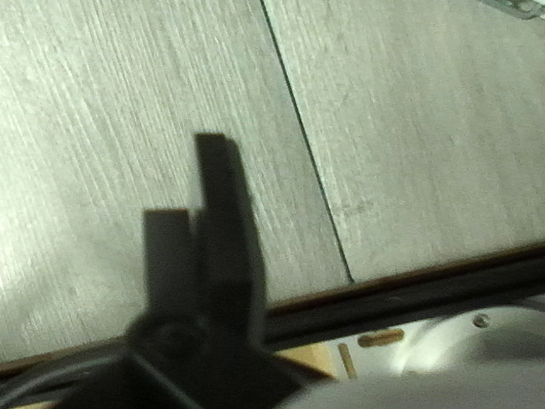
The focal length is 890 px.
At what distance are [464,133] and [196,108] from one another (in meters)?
0.152

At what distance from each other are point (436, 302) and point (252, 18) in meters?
0.201

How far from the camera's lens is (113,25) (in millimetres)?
521

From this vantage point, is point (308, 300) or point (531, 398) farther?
point (308, 300)

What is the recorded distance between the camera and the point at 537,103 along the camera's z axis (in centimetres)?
52.4

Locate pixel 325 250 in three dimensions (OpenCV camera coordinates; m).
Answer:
(0.030, 0.028, 0.565)

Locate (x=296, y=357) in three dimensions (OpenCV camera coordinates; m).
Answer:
(0.014, 0.096, 0.584)

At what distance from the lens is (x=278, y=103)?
1.749 feet

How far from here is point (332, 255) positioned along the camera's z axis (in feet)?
1.856

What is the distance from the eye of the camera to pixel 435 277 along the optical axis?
1.861 feet

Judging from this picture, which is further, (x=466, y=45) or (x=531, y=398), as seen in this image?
(x=466, y=45)

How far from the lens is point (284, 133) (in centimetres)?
53.9

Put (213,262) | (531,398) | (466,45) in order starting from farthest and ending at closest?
1. (466,45)
2. (213,262)
3. (531,398)

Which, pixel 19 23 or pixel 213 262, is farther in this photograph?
pixel 19 23

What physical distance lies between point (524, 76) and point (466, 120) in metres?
0.038

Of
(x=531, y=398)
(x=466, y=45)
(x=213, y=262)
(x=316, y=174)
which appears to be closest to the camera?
(x=531, y=398)

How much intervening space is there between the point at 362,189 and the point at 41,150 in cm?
19.8

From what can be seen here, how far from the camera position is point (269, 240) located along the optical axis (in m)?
0.565

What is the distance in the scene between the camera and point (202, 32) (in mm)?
520

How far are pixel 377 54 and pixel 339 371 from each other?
0.661ft

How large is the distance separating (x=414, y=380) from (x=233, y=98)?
1.489ft

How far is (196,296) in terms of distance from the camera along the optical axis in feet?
0.391

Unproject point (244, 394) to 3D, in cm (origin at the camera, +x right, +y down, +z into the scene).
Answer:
(-0.3, 2.1, 10.2)
